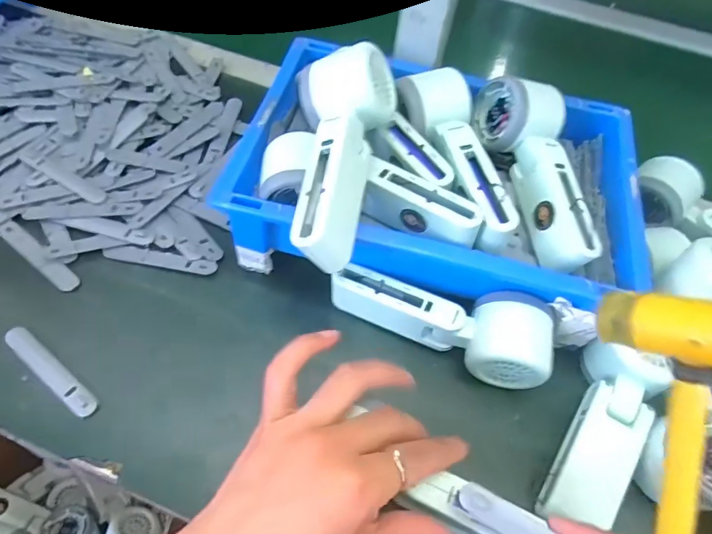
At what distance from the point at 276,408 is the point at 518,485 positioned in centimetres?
18.6

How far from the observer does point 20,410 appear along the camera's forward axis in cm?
32.6

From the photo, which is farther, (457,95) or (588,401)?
(457,95)

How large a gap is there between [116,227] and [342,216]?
8.73 inches

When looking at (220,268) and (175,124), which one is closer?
(220,268)

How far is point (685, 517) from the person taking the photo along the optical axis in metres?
0.207

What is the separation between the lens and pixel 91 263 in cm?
39.3

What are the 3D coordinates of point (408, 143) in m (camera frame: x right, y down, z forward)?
(0.040, -0.095, 0.375)

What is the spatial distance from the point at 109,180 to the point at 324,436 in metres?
0.325

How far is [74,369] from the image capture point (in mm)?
344

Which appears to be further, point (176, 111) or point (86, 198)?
point (176, 111)

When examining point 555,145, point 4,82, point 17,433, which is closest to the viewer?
point 17,433

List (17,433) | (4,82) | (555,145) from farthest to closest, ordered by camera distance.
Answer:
(4,82) → (555,145) → (17,433)

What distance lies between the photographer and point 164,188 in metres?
0.431

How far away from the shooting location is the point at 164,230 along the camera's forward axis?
0.412 m

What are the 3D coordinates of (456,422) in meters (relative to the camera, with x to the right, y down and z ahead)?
(0.076, 0.118, 0.369)

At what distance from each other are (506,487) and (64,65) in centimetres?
57.2

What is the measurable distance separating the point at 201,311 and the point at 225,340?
1.21 inches

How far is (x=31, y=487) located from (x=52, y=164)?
0.438 meters

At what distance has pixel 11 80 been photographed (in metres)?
0.477

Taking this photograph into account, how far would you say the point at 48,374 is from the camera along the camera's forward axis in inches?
13.35

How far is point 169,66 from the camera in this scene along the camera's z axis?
0.525 metres

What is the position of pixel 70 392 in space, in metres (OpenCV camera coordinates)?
(-0.200, 0.088, 0.332)
